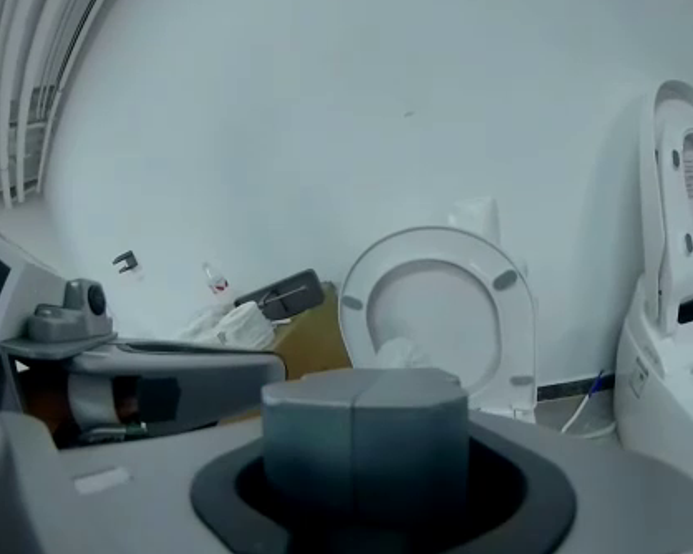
Input: Camera-to-pixel (287,80) range?
Output: approx. 59.9 cm
Input: please estimate depth for pixel (198,173)
Output: approx. 83.8 cm
Input: Depth to pixel (188,427), please.
Output: approx. 9.1 cm
Input: Compute the depth of pixel (342,189) in camera coordinates.
Output: approx. 66.6 cm
Input: Has pixel (388,204) got more than 31 cm of space between it and the camera? True or false?
Output: true
Input: please estimate depth for pixel (257,130)
Output: approx. 68.9 cm
